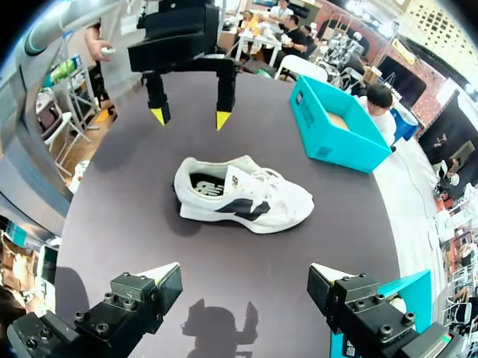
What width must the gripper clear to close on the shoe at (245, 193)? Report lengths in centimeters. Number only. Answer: 11.8
